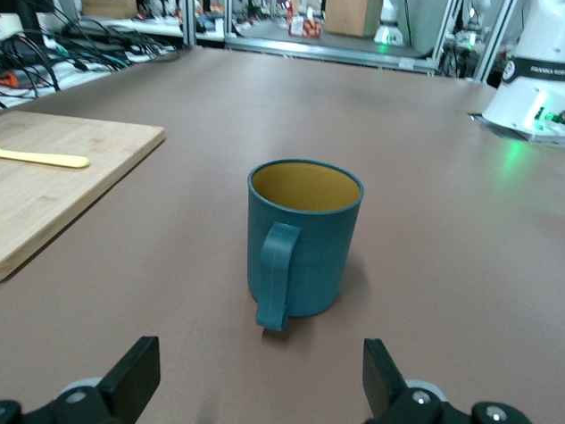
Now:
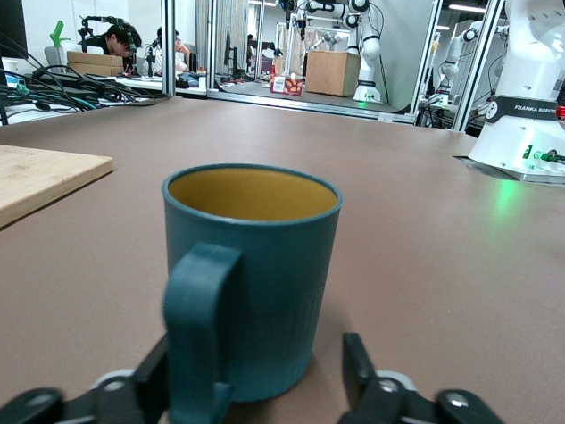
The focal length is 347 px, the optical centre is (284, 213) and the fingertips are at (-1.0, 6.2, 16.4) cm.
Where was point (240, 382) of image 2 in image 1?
[294, 304]
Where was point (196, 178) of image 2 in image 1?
[267, 172]
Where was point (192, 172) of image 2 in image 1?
[263, 167]
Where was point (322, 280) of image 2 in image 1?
[348, 246]
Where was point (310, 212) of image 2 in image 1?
[343, 202]
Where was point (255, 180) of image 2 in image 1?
[305, 174]
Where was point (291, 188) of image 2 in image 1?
[330, 181]
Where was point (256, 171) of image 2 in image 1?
[305, 166]
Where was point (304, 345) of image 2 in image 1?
[334, 284]
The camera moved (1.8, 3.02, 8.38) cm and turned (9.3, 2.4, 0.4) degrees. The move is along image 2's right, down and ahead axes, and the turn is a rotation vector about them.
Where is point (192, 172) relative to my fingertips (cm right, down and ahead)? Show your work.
Match in image 1: (263, 167)
Lens distortion: small
Corrected for the turn = (263, 167) rotated by (-9.3, -2.4, -0.4) degrees = (248, 224)
Parallax in x = 248 - 192 = 56 px
Pixels from centre = 248 - 284 = -36 px
Depth = (focal length * move right - pixels from centre * move ahead) / parallax = (347 * 1.8 - (-36) * 8.38) / 56 = (624.6 - (-301.68)) / 56 = 926.28 / 56 = 16.5 cm
Right of the camera = (x - centre x) * depth / focal length = (192 - 284) * 16.5 / 347 = -4.4 cm
Down from the camera = (y - centre y) * depth / focal length = (172 - 213) * 16.5 / 347 = -1.9 cm
Offset = (right, down, depth) - fingertips = (-4.4, -1.9, 16.5) - (-1.0, 6.2, 16.4) = (-3.4, -8.1, 0.1) cm
Between the fingers? no
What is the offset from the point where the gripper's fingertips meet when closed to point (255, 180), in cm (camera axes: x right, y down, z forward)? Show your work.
Match in image 1: (305, 174)
Lens distortion: small
Corrected for the turn = (305, 174) rotated by (-9.3, -2.4, -0.4) degrees = (290, 230)
Parallax in y = 230 - 180 = 50 px
Pixels from centre = 230 - 213 = 17 px
Depth = (focal length * move down - pixels from centre * move ahead) / parallax = (347 * 3.02 - 17 * 8.38) / 50 = (1047.94 - 142.46) / 50 = 905.48 / 50 = 18.1 cm
Right of the camera = (x - centre x) * depth / focal length = (255 - 284) * 18.1 / 347 = -1.5 cm
Down from the camera = (y - centre y) * depth / focal length = (180 - 213) * 18.1 / 347 = -1.7 cm
Offset = (right, down, depth) - fingertips = (-1.5, -1.7, 18.1) - (-1.0, 6.2, 16.4) = (-0.5, -7.9, 1.7) cm
Between the fingers? no
